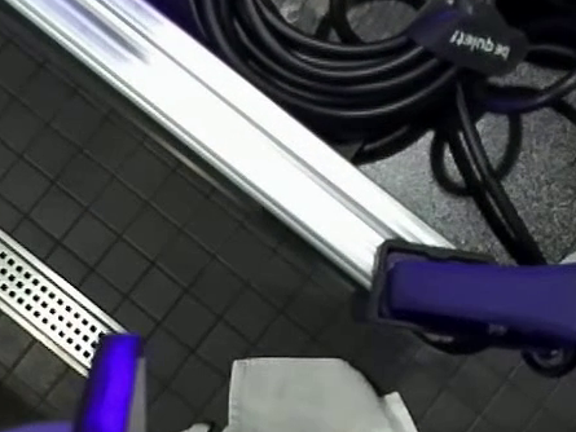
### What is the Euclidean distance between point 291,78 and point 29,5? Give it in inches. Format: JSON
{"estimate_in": 3.6}

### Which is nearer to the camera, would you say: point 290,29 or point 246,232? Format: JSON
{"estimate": "point 290,29"}

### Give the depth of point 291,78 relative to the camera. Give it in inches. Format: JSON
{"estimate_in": 12.5}

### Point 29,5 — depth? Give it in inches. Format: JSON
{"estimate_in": 12.5}

